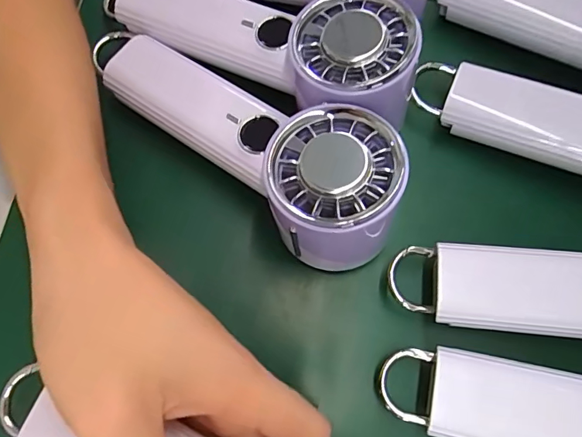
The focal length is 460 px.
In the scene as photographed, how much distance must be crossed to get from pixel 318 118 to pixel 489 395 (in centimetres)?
14.9

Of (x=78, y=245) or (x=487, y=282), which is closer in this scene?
(x=78, y=245)

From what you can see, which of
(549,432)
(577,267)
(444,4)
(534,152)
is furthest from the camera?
(444,4)

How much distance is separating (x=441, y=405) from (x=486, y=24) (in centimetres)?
21.5

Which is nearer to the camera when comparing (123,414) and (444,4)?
(123,414)

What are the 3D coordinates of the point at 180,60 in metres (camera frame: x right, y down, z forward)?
(-0.063, -0.089, 0.262)

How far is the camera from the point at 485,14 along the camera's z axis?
0.885 ft

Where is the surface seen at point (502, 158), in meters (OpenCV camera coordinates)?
(0.122, -0.035, 0.267)

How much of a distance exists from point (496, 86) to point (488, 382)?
16.2 cm

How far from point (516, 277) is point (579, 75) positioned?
0.14 meters

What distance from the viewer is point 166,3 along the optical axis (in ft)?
0.88

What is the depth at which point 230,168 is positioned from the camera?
0.778 ft

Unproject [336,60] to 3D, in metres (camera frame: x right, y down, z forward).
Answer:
(0.022, -0.076, 0.224)

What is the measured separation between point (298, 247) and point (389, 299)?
6.7cm

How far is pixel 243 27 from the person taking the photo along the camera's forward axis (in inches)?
9.93

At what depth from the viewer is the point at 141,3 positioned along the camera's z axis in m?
0.27

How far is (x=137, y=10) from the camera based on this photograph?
0.878 ft

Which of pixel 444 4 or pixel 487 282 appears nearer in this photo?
pixel 487 282

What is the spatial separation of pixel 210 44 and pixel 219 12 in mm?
20

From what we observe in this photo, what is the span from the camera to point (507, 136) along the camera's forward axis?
0.25m

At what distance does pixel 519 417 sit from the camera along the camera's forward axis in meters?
0.21

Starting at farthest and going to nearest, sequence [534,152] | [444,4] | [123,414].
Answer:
[444,4]
[534,152]
[123,414]

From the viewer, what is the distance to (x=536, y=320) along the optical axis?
219mm
